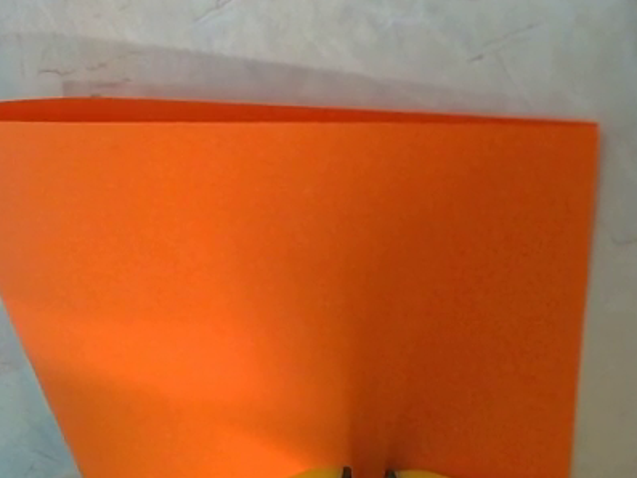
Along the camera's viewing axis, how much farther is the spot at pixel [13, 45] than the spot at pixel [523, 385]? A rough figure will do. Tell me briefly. Around 3 centimeters, I think.
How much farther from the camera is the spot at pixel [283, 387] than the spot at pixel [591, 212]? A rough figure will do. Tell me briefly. Around 3 centimeters deeper.
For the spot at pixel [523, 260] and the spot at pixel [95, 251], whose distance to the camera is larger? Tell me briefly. The spot at pixel [95, 251], by depth.
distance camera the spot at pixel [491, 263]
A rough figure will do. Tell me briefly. Looks like 7 centimeters.
